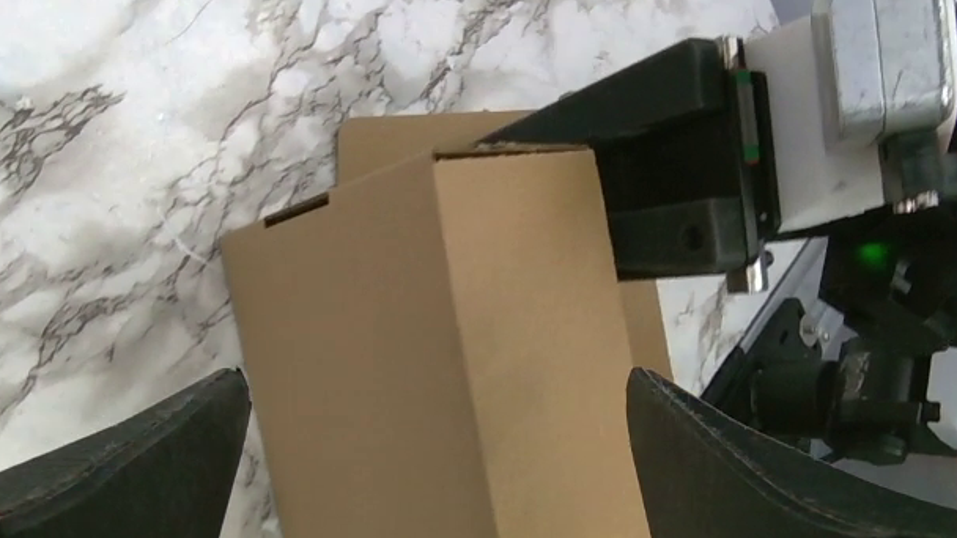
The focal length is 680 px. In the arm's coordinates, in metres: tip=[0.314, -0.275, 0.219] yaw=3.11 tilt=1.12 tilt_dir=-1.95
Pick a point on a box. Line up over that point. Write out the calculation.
Box: pixel (444, 329)
Spot straight below the gripper: (191, 387)
Offset right in the image ≈ 0.021 m
Offset up in the image ≈ 0.015 m
Image right, in the arm's axes = (cos(yaw), sin(yaw)) = (cos(3.11), sin(3.11)) = (-1.000, 0.032)
Image up, in the arm's axes = (-sin(yaw), cos(yaw)) = (-0.032, -1.000)
Move = offset right × image right + offset up × image up = 0.021 × (-1.000, 0.032) + 0.015 × (-0.032, -1.000) = (-0.021, -0.014) m
New position = tip + move = (0.314, -0.275) + (-0.021, -0.014) = (0.293, -0.289) m
Length of the move = √((-0.021)² + (-0.014)²) = 0.025 m
Lined up to begin with (within 0.02 m)? 0.025 ≥ 0.02, so no
